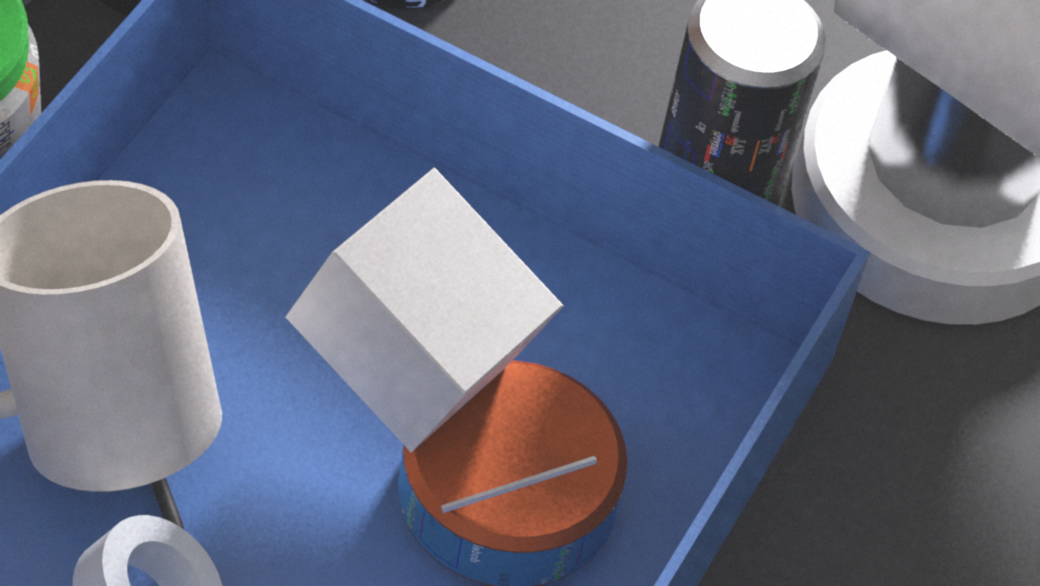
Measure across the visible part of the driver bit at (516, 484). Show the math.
Physical size ≈ 6.0 cm
Edge pixels: (442, 509), (596, 459)
Size in the image = √((596 - 442)² + (509 - 459)²) = 162 px
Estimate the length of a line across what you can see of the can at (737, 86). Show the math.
Physical size ≈ 5.2 cm
Edge pixels: (677, 68), (806, 108)
Size in the image = √((806 - 677)² + (108 - 68)²) = 135 px
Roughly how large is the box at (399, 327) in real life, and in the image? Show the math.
Physical size ≈ 8.2 cm
Edge pixels: (343, 379), (498, 236)
Size in the image = √((498 - 343)² + (379 - 236)²) = 211 px
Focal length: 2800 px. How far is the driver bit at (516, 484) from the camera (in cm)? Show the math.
Depth = focal length · physical size / size in the image = 2800 · 6.0 / 162 = 103.7 cm
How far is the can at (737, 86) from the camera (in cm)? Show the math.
Depth = focal length · physical size / size in the image = 2800 · 5.2 / 135 = 107.9 cm
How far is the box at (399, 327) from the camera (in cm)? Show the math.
Depth = focal length · physical size / size in the image = 2800 · 8.2 / 211 = 108.8 cm
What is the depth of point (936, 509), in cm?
110.1
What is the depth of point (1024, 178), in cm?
112.3
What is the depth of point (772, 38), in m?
1.056
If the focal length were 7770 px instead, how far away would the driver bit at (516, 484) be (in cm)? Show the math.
Depth = focal length · physical size / size in the image = 7770 · 6.0 / 162 = 287.8 cm
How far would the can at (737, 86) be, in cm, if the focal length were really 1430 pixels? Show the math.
Depth = focal length · physical size / size in the image = 1430 · 5.2 / 135 = 55.1 cm
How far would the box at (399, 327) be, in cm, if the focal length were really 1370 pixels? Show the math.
Depth = focal length · physical size / size in the image = 1370 · 8.2 / 211 = 53.2 cm
